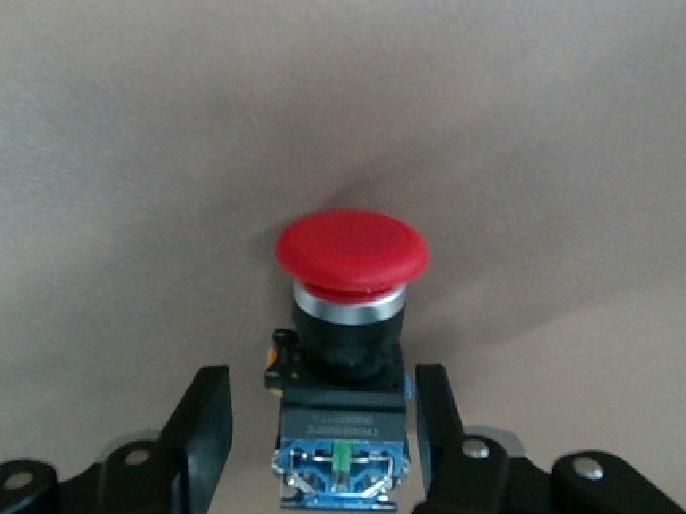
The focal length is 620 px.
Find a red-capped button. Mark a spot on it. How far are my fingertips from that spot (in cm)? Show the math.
Where the fingertips would meet: pixel (321, 395), depth ≈ 16.4 cm
Red-capped button: pixel (355, 255), depth ≈ 15.6 cm
Forward = object depth - fingertip depth = 15.6 - 16.4 = -0.8 cm
Right of the fingertips ≈ 0.9 cm
Down from the fingertips ≈ -3.9 cm
Distance = sqrt(forward^2 + right^2 + down^2) = sqrt((-0.8)^2 + 0.9^2 + (-3.9)^2) = 4.1 cm
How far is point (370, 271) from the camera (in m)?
0.15
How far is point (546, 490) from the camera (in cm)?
10.9
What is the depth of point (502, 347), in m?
0.19
